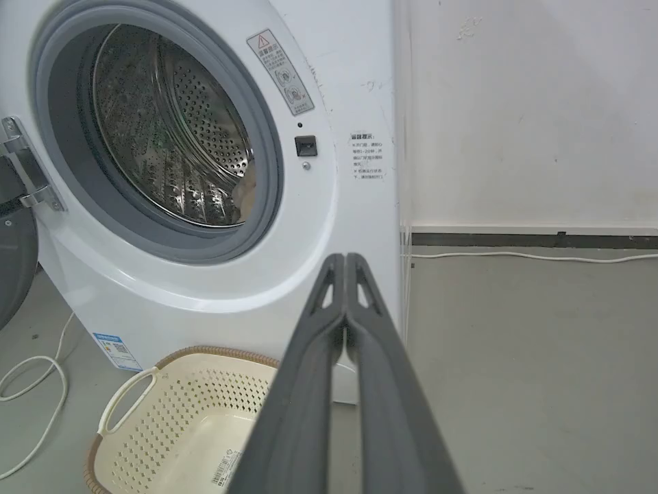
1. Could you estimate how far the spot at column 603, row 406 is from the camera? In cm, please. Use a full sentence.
Seen from the camera, the spot at column 603, row 406 lies at a depth of 54.6 cm.
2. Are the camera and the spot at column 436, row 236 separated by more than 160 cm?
no
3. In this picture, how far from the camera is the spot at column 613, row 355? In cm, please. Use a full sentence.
From the lens, the spot at column 613, row 355 is about 61.8 cm away.
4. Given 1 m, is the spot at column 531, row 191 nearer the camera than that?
yes
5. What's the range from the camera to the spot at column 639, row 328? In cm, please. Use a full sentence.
Looking through the camera, the spot at column 639, row 328 is about 65.4 cm away.
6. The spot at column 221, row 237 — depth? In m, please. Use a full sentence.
The estimated depth of the spot at column 221, row 237 from the camera is 0.529 m.
